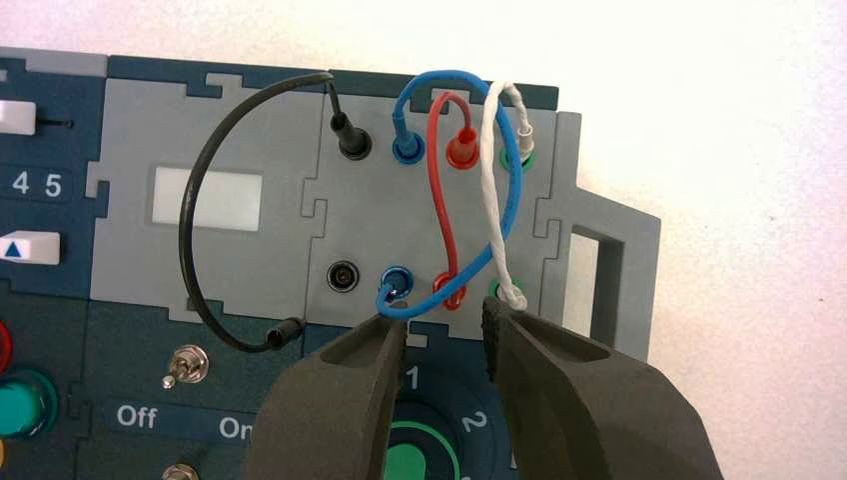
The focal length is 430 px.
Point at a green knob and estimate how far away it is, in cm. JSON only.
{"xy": [27, 390], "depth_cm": 18.5}
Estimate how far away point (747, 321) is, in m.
0.259
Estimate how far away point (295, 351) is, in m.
0.185
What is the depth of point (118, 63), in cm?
18.7
